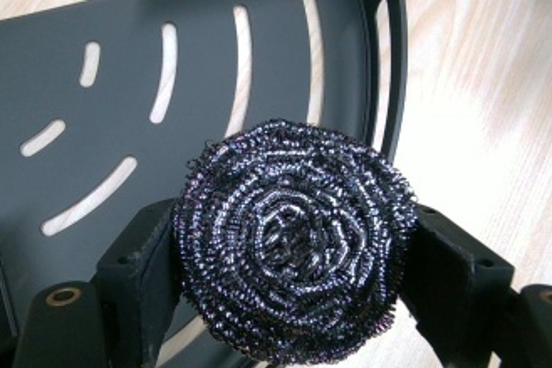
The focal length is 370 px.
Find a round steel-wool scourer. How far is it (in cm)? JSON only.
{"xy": [296, 215], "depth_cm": 8.0}
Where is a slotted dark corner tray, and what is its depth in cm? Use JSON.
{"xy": [14, 57], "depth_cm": 18.7}
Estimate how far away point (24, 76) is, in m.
0.186
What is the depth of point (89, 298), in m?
0.066
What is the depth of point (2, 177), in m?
0.178
